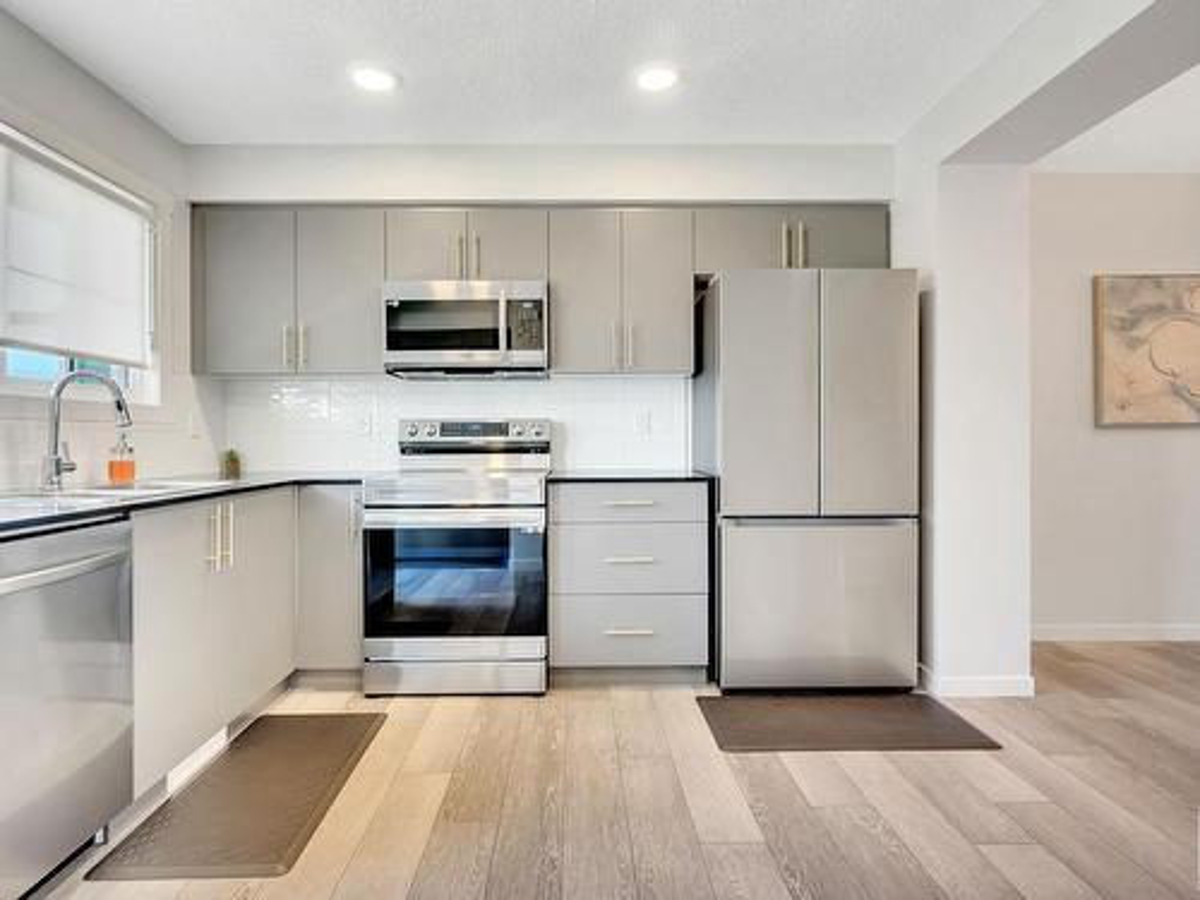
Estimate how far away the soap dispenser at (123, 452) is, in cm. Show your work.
Opposite edges: (122, 426), (122, 486)
Real size ≈ 21.7 cm
Size in the image = 486 − 426 = 60 px
Focal length ≈ 690 px
Distance from the camera = focal length × real size / size in the image = 690 × 21.7 / 60 = 249.6 cm
